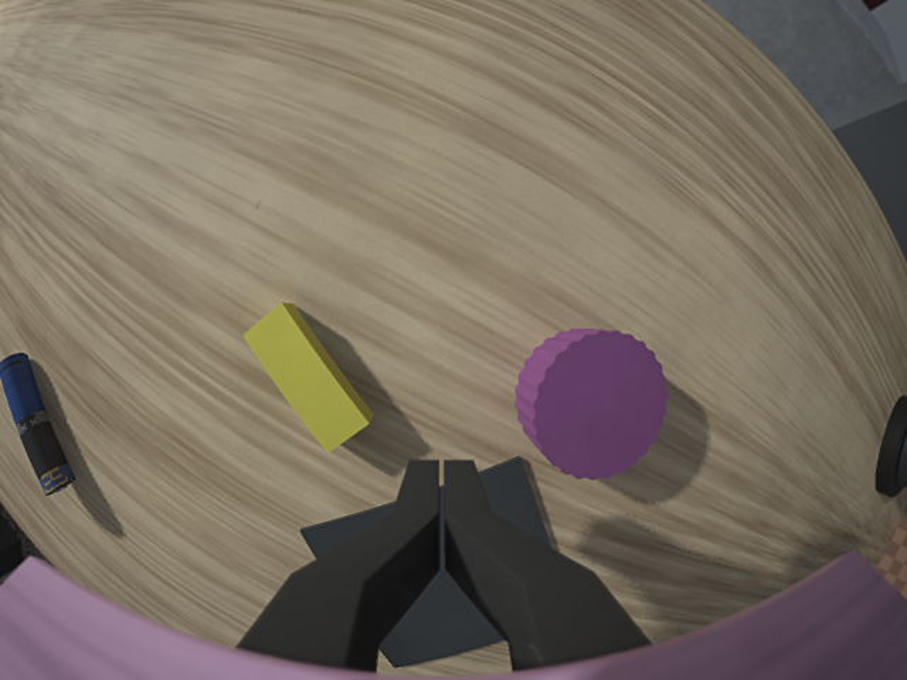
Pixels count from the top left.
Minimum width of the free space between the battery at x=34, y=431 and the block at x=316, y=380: 0.135 m
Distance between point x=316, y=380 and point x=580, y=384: 0.079 m
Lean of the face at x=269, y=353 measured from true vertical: 90°
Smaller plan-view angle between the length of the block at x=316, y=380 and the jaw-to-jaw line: 54°
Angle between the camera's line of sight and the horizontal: 85°
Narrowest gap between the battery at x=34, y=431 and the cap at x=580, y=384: 0.210 m
